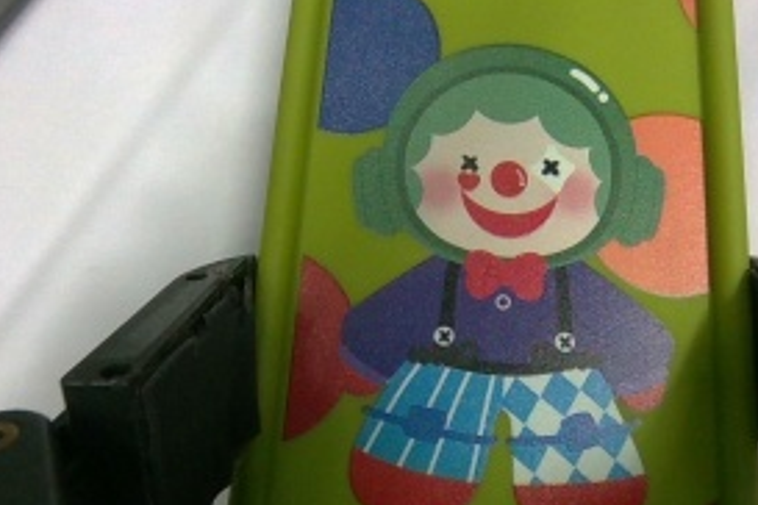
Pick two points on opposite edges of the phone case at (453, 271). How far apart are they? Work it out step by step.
Real span ~ 7.1 cm
Endpoints: (259, 271), (745, 271)
Span in pixels = 745 - 259 = 486 px
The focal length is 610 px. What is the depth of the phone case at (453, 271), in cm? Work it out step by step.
Depth = focal length * real span / span in pixels = 610 * 7.1 / 486 = 8.9 cm
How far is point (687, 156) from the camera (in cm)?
9.2
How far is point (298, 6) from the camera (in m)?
0.099
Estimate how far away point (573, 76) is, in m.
0.094
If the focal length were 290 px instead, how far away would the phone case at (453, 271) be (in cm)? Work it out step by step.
Depth = focal length * real span / span in pixels = 290 * 7.1 / 486 = 4.2 cm
